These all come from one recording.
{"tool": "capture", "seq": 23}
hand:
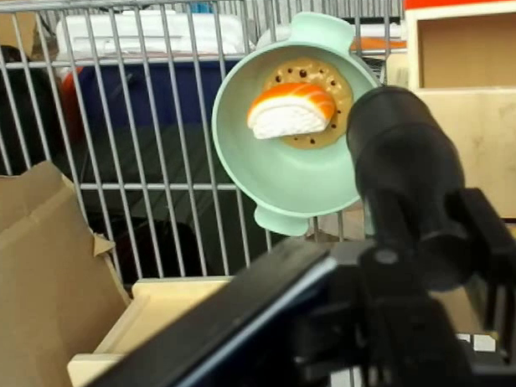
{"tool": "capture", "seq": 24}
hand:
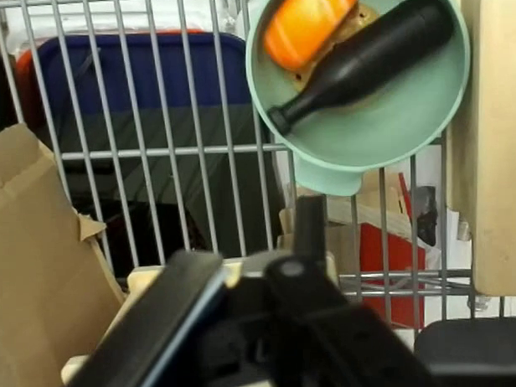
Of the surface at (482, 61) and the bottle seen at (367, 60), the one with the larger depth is the bottle seen at (367, 60).
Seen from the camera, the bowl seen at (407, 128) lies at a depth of 35 cm.
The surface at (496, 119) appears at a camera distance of 26 cm.
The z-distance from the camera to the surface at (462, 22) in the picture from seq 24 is 29 cm.
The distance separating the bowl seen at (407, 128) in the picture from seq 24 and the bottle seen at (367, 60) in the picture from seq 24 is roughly 5 cm.
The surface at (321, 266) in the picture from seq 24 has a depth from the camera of 12 cm.
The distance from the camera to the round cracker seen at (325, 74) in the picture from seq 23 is 41 cm.
